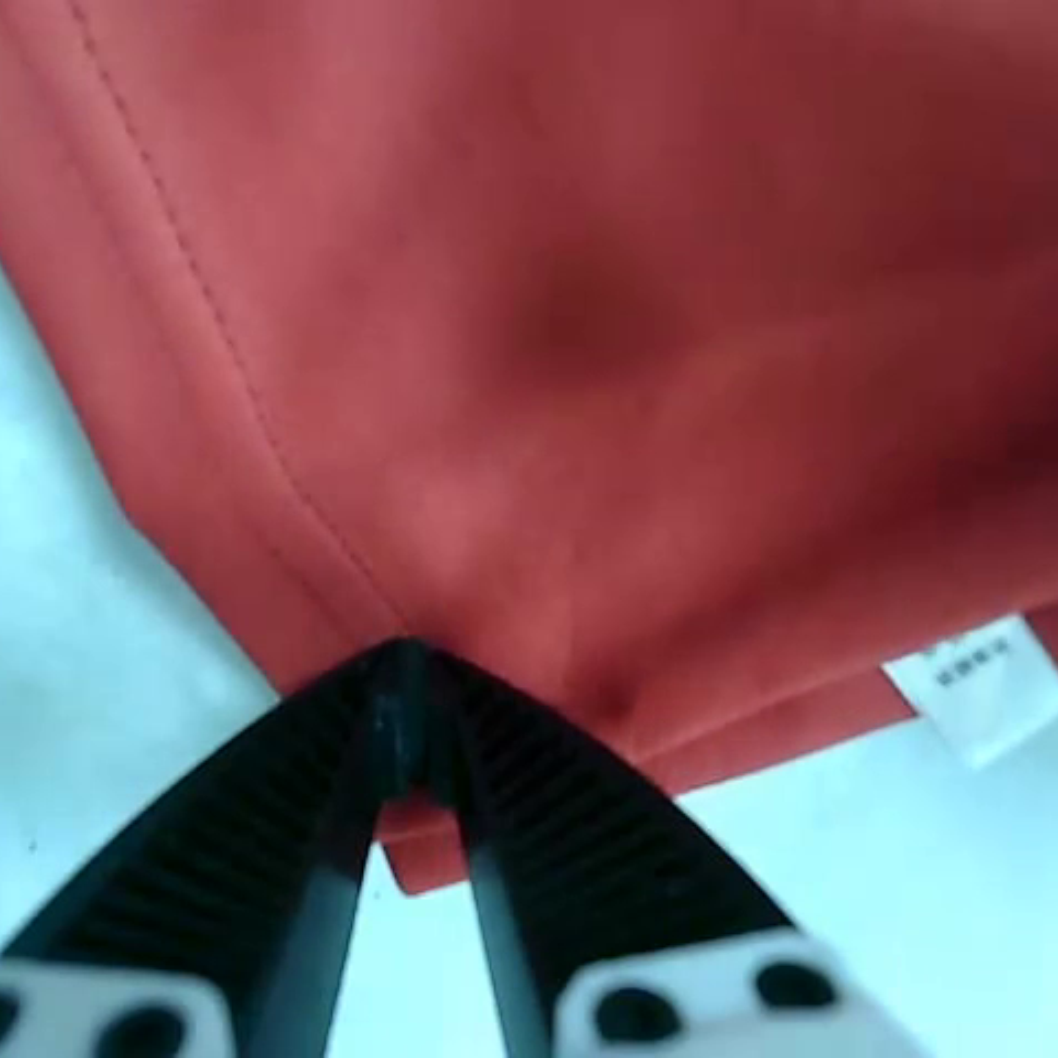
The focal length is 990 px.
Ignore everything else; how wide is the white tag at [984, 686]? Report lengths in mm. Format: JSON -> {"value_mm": 16}
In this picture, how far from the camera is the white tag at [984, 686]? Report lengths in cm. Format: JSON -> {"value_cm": 12.4}
